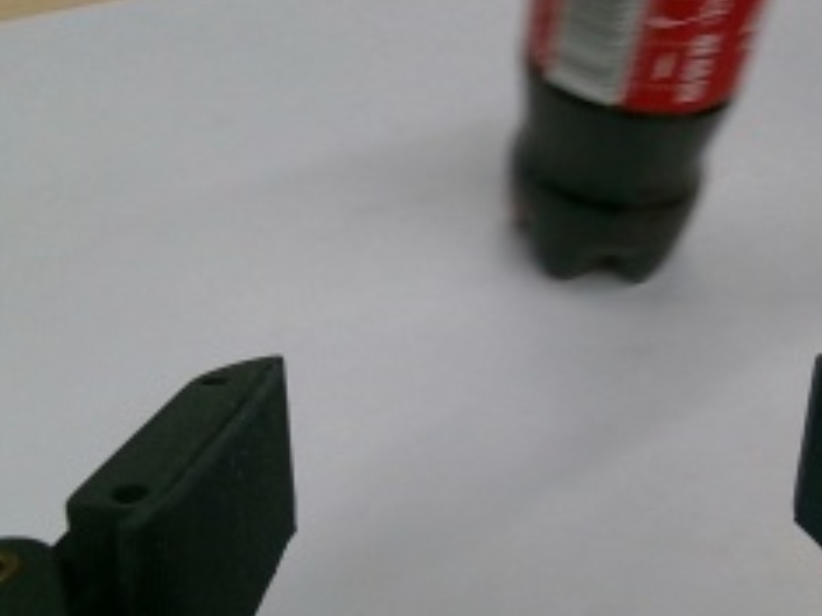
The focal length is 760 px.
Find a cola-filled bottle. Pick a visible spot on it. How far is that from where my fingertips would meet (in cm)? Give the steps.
Where the fingertips would meet: pixel (564, 413), depth ≈ 11.2 cm
Cola-filled bottle: pixel (638, 40), depth ≈ 19.3 cm
Ahead = object depth - fingertip depth = 19.3 - 11.2 = 8.1 cm
Right of the fingertips ≈ 2.6 cm
Down from the fingertips ≈ -9.3 cm
Straight-line distance = sqrt(ahead^2 + right^2 + down^2) = sqrt(8.1^2 + 2.6^2 + (-9.3)^2) = 12.6 cm
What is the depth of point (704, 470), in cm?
20.4
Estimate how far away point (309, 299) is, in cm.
23.0
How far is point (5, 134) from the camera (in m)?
0.27
